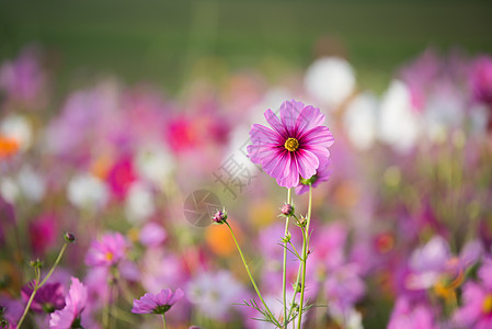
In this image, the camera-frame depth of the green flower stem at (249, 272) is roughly seventy-five centimetres.
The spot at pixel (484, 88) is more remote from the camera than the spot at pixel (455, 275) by sixteen centimetres.
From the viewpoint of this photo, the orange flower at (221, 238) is one hundred twenty-one centimetres away.
